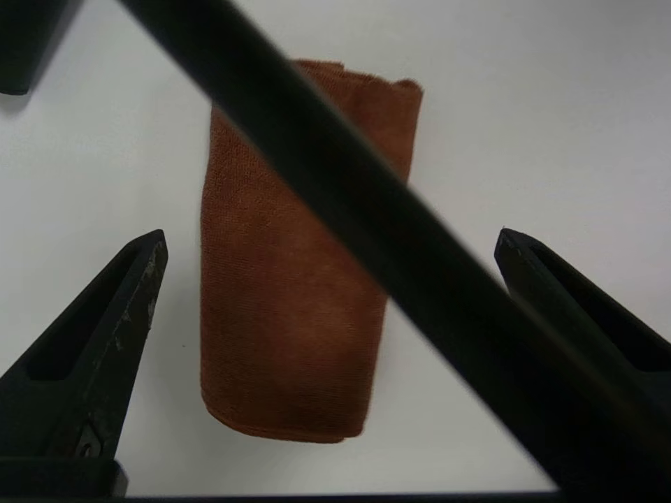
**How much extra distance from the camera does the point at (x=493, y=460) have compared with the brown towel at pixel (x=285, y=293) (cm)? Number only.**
7.4

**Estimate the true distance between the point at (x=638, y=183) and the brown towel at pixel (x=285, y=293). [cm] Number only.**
17.4

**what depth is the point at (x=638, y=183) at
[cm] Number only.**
22.5

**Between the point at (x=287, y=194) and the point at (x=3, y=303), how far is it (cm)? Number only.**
22.0

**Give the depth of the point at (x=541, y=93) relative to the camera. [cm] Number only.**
21.5

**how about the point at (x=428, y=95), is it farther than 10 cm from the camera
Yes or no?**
yes

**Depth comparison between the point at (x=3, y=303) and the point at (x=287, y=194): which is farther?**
point at (x=3, y=303)

